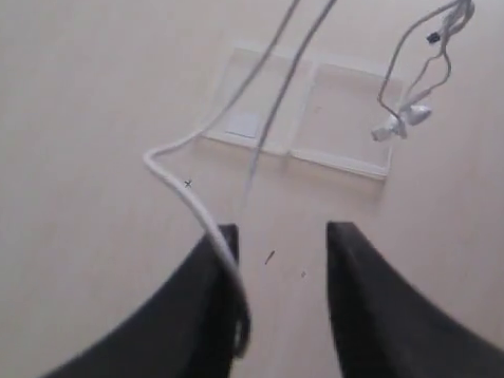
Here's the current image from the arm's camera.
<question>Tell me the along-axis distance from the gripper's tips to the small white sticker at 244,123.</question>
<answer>Estimated 15.0in.</answer>
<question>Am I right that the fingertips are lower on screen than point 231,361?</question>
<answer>No.</answer>
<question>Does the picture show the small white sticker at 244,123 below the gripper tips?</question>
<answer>No.</answer>
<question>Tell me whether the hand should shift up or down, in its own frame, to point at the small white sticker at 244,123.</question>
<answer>It's down in the gripper's frame.</answer>
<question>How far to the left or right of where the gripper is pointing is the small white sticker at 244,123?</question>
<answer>From here, 1.3in left.</answer>
